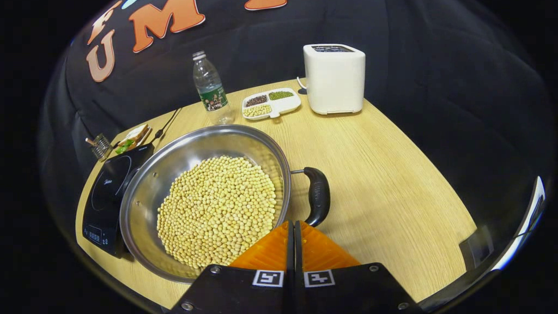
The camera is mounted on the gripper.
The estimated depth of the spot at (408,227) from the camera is 16.9 centimeters.
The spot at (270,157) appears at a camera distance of 25.6 centimeters.
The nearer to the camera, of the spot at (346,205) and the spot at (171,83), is the spot at (346,205).
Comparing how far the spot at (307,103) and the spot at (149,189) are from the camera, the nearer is the spot at (149,189).
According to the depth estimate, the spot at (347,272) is 6.2 centimeters from the camera.
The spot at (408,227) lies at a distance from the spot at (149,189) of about 42.6 centimeters.
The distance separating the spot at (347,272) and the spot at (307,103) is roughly 45.1 centimeters.
